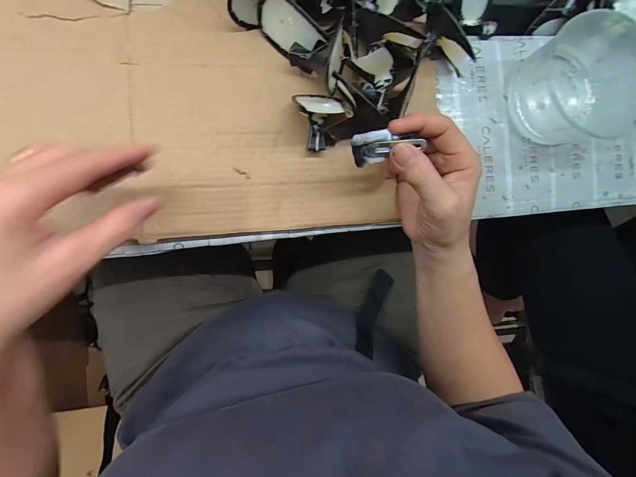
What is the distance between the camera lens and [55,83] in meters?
0.27

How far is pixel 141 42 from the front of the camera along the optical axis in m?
0.28

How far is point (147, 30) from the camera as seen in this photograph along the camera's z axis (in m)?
0.28

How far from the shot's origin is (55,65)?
0.877 ft

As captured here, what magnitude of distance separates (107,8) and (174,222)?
0.659 feet

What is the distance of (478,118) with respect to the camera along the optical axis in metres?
0.35

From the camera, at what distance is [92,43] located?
0.895 feet

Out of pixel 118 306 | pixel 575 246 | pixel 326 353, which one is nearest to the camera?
pixel 326 353

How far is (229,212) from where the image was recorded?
0.30 meters

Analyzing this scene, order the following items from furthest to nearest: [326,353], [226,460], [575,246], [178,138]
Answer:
[575,246] → [326,353] → [178,138] → [226,460]

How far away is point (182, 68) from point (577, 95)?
426 millimetres

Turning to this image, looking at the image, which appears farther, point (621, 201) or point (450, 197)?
point (621, 201)

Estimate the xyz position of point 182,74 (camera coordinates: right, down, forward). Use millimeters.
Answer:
(-125, -151, 288)

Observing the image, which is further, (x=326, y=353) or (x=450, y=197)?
(x=326, y=353)

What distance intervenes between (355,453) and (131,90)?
0.33 m

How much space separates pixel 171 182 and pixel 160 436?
0.631 feet

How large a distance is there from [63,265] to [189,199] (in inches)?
4.85

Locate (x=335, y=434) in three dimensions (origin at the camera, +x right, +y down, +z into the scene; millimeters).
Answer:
(10, 113, 199)

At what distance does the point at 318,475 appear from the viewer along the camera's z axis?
0.599 feet

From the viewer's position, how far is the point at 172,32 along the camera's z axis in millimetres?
287

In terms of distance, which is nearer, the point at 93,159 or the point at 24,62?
the point at 93,159

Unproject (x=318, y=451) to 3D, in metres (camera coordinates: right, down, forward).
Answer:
(-0.001, 0.118, 0.192)

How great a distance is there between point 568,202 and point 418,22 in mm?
261
